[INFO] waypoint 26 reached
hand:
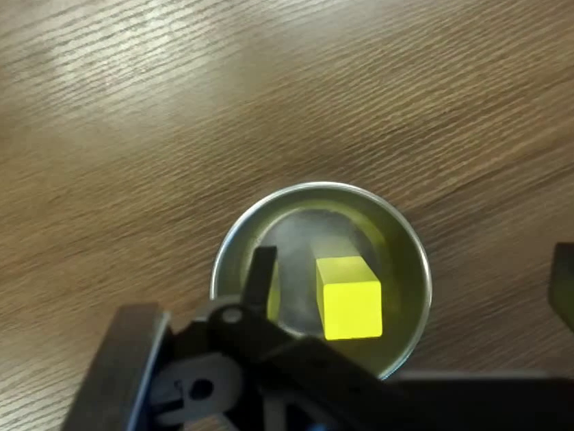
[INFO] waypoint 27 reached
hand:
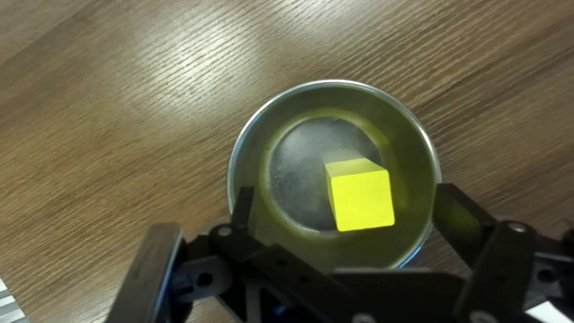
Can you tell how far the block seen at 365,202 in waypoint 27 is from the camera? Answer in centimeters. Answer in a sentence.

Looking through the camera, the block seen at 365,202 in waypoint 27 is about 17.3 cm away.

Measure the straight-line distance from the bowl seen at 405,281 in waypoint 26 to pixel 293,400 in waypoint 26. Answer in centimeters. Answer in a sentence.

distance from the bowl seen at 405,281 in waypoint 26 to pixel 293,400 in waypoint 26 is roughly 22.1 cm

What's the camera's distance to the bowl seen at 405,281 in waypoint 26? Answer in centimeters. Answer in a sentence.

Along the camera's viewing axis, the bowl seen at 405,281 in waypoint 26 is 30.0 cm out.

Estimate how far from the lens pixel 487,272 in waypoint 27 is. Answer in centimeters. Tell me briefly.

Pixel 487,272 in waypoint 27 is at a depth of 8.8 cm.

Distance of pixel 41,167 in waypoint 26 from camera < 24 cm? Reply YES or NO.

NO.

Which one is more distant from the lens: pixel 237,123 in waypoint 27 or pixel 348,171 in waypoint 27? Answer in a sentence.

Comparing how far pixel 237,123 in waypoint 27 and pixel 348,171 in waypoint 27 are from the camera, the farther is pixel 237,123 in waypoint 27.

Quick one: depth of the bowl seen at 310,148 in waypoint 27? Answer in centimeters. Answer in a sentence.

The bowl seen at 310,148 in waypoint 27 appears at a camera distance of 23.0 cm.

